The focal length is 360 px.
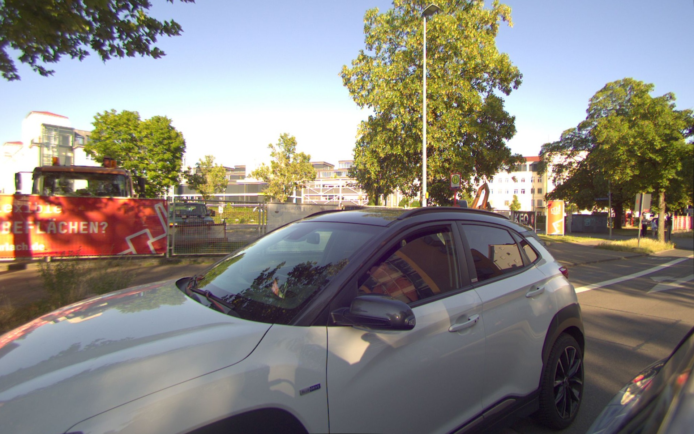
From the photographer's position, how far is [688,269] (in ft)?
36.7

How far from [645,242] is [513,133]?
38.2ft

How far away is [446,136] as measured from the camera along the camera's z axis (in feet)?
50.9

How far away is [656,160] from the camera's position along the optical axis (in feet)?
68.5

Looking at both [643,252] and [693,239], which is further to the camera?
[693,239]

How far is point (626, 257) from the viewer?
50.0 feet

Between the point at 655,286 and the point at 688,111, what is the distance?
20190mm

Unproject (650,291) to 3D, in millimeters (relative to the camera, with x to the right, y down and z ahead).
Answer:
(6498, 1600, 7568)

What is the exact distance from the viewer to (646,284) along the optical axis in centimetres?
851

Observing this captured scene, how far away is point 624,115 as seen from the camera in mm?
22732

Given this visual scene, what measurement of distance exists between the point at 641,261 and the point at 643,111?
12161 millimetres

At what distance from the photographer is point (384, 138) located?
52.9 feet

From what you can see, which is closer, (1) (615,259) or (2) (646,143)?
(1) (615,259)

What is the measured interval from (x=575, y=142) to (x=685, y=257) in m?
26.3

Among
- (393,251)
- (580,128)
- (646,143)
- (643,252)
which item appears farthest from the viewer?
(580,128)

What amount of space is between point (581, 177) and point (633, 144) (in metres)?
23.1

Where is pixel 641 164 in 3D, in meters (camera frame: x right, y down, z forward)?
(18.53, -2.87, 22.22)

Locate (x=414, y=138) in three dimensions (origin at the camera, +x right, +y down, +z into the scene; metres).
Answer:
(3.37, -3.38, 16.89)

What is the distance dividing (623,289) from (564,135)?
3779 centimetres

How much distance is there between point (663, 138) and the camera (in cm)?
1949

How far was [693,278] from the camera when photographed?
946 centimetres

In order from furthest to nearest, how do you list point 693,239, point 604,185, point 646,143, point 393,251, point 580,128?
point 580,128, point 604,185, point 693,239, point 646,143, point 393,251
